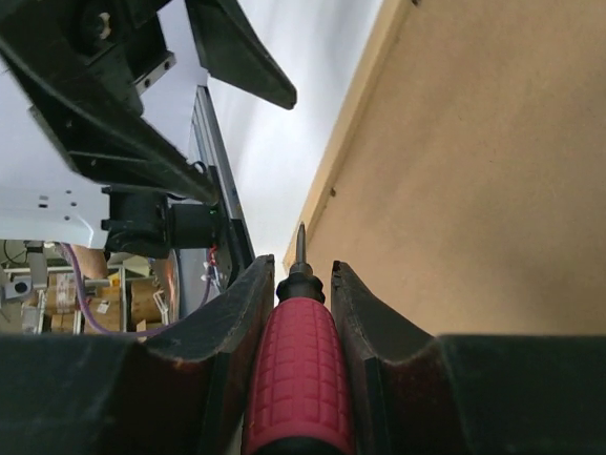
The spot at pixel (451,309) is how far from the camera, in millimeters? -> 174 mm
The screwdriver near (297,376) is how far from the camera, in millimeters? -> 85 mm
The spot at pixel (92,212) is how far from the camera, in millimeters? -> 474 mm
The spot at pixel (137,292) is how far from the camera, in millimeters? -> 3947 mm
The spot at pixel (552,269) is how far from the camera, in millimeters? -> 132 mm
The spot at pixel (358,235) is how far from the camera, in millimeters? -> 242 mm
